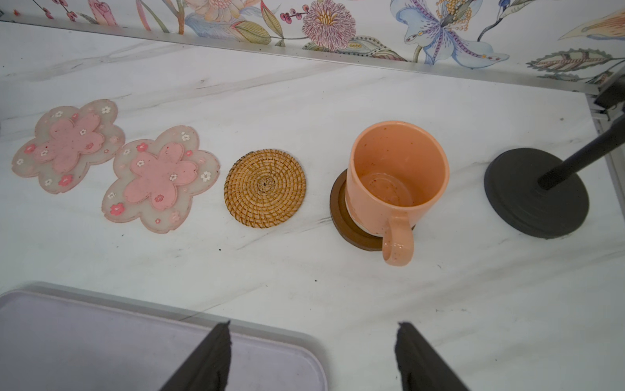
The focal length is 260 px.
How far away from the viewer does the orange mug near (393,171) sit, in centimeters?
around 31.6cm
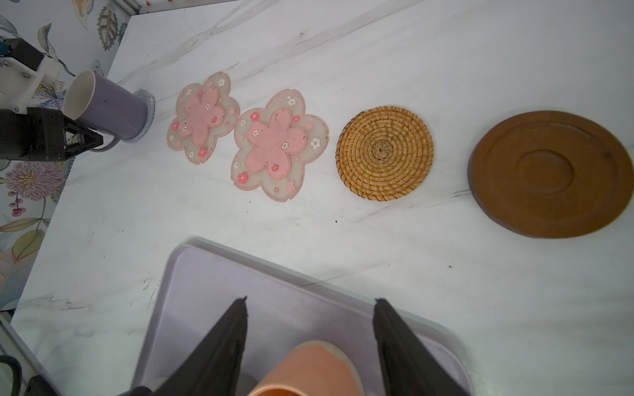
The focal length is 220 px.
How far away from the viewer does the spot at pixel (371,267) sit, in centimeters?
around 24.1cm
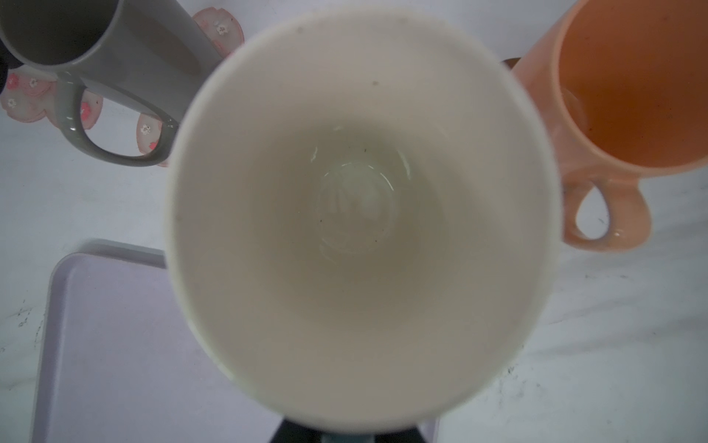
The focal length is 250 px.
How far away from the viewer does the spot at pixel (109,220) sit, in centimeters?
around 24.9cm
